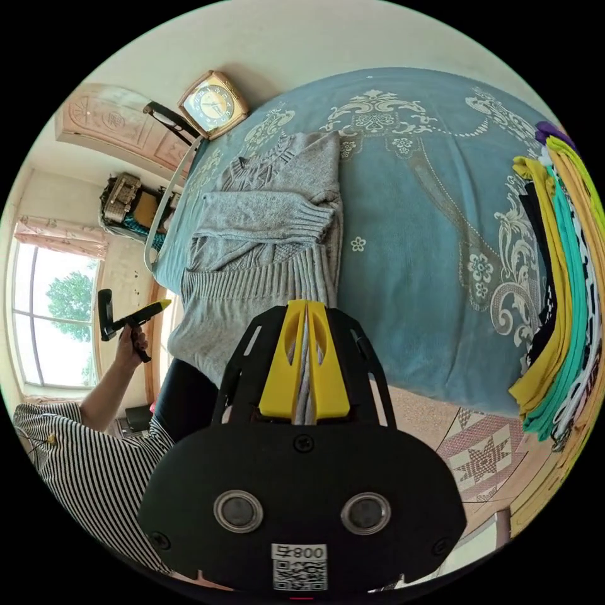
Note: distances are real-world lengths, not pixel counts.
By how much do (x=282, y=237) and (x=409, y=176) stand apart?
20.9 cm

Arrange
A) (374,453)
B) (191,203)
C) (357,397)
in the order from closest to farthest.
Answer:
(374,453), (357,397), (191,203)

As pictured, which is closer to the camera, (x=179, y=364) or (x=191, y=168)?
(x=179, y=364)

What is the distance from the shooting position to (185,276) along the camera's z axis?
37.5cm

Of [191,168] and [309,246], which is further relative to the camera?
[191,168]

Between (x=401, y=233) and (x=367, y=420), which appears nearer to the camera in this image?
(x=367, y=420)

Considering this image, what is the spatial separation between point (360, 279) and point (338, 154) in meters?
0.23

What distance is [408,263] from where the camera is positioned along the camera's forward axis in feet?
0.58

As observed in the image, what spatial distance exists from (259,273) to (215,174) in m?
0.54

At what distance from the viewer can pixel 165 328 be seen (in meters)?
1.86

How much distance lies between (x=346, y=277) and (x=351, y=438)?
0.618 feet

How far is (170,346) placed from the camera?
31.5 centimetres

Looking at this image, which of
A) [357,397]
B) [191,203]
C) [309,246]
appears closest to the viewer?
[357,397]

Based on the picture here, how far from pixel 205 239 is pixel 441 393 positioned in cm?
54.2

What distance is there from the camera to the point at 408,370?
0.529 ft

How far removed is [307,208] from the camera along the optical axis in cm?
22.4

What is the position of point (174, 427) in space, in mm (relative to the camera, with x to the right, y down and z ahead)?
(-258, 239, 240)

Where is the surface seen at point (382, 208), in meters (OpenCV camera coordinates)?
(0.103, -0.130, 0.198)

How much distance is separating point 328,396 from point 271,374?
0.084 ft

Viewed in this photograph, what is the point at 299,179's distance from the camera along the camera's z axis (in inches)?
10.06

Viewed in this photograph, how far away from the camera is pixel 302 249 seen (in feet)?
0.80

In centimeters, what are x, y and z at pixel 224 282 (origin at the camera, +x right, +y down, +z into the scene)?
(-15.4, -4.6, 31.2)

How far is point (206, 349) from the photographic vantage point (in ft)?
0.88
